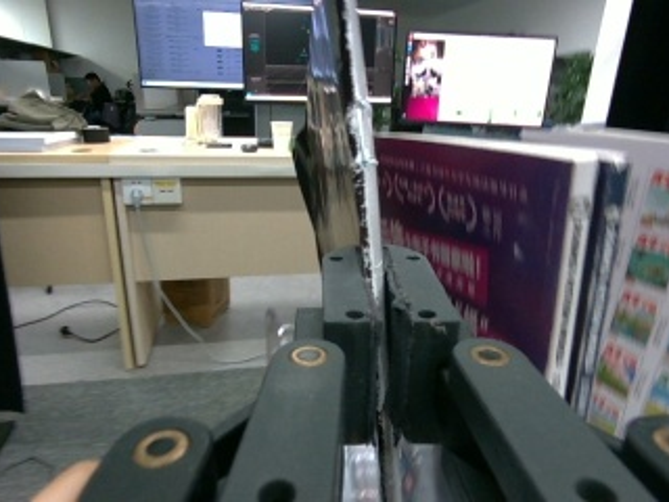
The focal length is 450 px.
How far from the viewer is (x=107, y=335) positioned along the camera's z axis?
177.7cm

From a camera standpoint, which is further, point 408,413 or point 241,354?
point 241,354

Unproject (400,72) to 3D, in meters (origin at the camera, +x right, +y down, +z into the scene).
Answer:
(0.257, -0.697, 1.761)

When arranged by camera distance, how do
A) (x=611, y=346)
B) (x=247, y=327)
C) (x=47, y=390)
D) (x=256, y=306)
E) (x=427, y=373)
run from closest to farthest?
(x=427, y=373) → (x=611, y=346) → (x=47, y=390) → (x=247, y=327) → (x=256, y=306)

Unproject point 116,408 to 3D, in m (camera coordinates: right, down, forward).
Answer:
(-0.671, 0.486, 1.377)

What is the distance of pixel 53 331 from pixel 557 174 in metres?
2.078

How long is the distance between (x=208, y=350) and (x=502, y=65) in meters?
1.588

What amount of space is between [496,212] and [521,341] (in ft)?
0.151

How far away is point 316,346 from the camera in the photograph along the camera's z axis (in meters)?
0.073

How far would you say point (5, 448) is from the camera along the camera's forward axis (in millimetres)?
1204

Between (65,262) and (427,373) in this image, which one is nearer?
(427,373)

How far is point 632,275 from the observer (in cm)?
26.6

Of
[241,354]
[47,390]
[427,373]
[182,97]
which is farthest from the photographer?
[182,97]

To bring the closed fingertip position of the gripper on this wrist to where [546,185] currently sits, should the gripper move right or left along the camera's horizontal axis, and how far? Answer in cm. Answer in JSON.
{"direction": "right", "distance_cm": 5.2}

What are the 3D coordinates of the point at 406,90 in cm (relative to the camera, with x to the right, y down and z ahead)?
(28.4, -62.9, 177.8)

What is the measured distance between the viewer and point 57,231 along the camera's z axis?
1363mm

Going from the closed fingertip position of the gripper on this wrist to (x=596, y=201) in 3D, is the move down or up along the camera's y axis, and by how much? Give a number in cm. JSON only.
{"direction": "up", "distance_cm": 2.0}

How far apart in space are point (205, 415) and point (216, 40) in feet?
10.961

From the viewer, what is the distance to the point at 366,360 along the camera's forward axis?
0.080 meters

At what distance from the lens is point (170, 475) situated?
50mm

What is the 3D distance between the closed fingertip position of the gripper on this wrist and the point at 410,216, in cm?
12.7

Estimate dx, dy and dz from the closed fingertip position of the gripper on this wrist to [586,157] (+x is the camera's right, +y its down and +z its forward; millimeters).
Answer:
(58, -32, 9)

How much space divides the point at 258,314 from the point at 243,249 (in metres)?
0.578

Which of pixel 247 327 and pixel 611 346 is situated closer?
pixel 611 346

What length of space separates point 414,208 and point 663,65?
1.449m

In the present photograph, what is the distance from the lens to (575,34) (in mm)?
3881

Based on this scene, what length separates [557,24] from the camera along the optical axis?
158.55 inches
